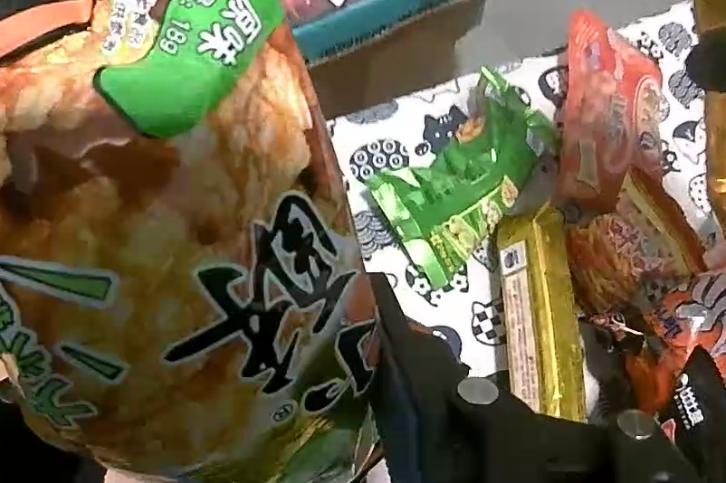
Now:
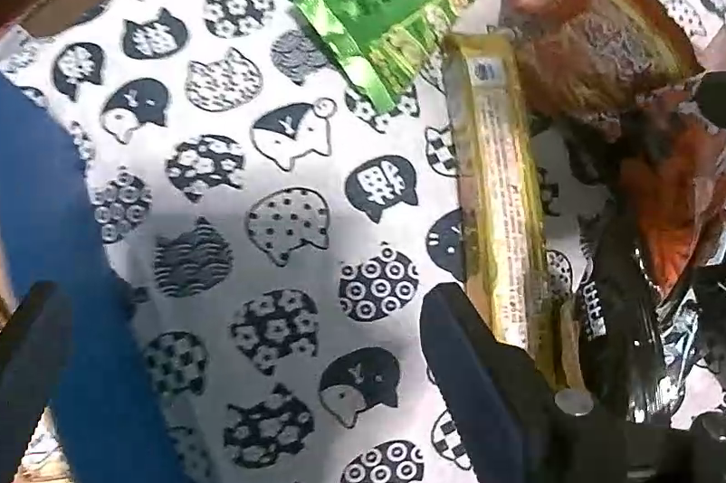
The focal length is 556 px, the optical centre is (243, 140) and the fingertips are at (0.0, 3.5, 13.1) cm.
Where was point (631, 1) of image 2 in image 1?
[653, 203]
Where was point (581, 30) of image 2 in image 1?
[605, 229]
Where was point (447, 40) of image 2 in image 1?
[498, 224]
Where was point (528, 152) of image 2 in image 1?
[551, 329]
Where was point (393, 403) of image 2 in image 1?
out of view
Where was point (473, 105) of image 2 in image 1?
[503, 289]
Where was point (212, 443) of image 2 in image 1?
out of view
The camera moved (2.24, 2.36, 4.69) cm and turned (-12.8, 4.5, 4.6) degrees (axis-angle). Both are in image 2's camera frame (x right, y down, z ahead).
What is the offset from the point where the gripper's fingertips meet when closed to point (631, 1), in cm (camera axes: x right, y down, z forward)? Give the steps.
In image 1: (653, 203)
Lens distortion: too large to triangulate
Depth by eye ≈ 23.1 cm
Right of the camera ≈ 20.2 cm
Down from the camera ≈ -7.3 cm
From the fingertips = (right, down, depth) - fingertips = (20.2, -7.3, 23.1) - (0.0, 3.5, 13.1) = (20.2, -10.8, 10.0) cm
Between the fingers? no
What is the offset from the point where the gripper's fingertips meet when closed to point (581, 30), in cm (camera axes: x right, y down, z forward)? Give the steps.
In image 1: (605, 229)
Lens distortion: too large to triangulate
Depth by eye ≈ 24.5 cm
Right of the camera ≈ 17.5 cm
Down from the camera ≈ -5.7 cm
From the fingertips = (right, down, depth) - fingertips = (17.5, -5.7, 24.5) - (0.0, 3.5, 13.1) = (17.5, -9.2, 11.4) cm
Between the fingers? no
